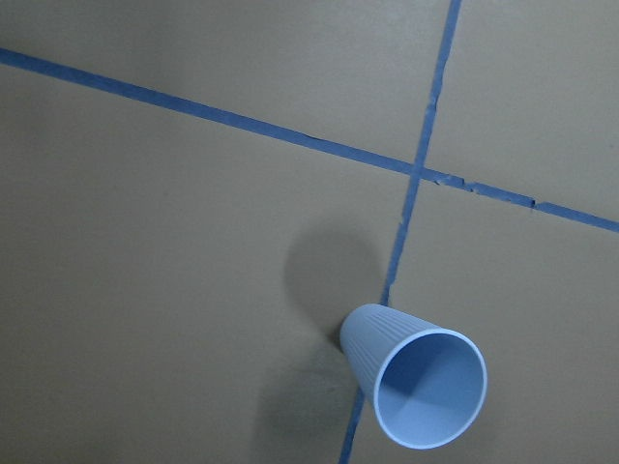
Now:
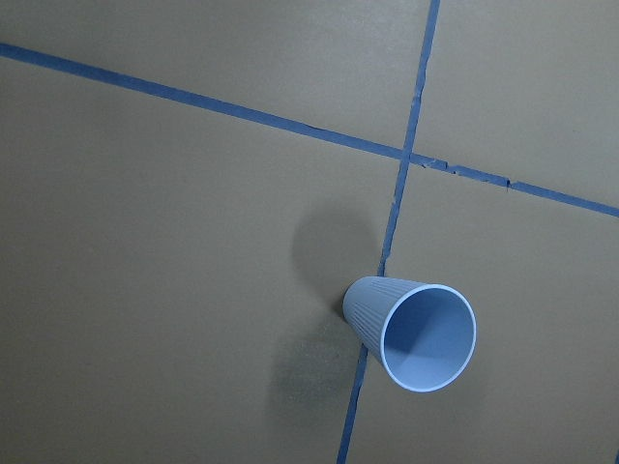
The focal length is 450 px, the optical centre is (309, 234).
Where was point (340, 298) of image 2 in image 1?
[337, 327]
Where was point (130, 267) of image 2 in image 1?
[102, 289]
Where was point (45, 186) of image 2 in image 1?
[9, 198]
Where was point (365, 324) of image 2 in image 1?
[360, 365]
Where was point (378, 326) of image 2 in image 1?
[373, 372]
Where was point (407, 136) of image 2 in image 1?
[419, 149]
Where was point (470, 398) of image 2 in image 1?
[479, 438]
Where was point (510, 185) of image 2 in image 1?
[535, 205]
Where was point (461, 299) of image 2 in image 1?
[470, 345]
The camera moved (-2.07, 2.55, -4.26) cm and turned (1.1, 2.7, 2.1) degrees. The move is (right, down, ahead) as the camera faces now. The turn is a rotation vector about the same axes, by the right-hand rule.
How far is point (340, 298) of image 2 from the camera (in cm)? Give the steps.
Same point in image 1: (337, 327)
Lens distortion: small
With the camera's turn undone = (337, 327) rotated by (-1.1, -2.7, -2.1) degrees = (319, 335)
Parallax in y = 335 - 298 = 37 px
Pixels from centre = 335 - 234 = 101 px
Depth = (focal length * move down - pixels from centre * move ahead) / parallax = (450 * 2.55 - 101 * (-4.26)) / 37 = (1147.5 - (-430.26)) / 37 = 1577.76 / 37 = 42.6 cm
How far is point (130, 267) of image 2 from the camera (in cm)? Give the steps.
Same point in image 1: (102, 289)
Lens distortion: small
With the camera's turn undone = (102, 289) rotated by (-1.1, -2.7, -2.1) degrees = (78, 307)
Parallax in x = 78 - 130 = -52 px
Pixels from centre = 78 - 309 = -231 px
Depth = (focal length * move right - pixels from centre * move ahead) / parallax = (450 * (-2.07) - (-231) * (-4.26)) / (-52) = (-931.5 - 984.06) / (-52) = -1915.56 / (-52) = 36.8 cm
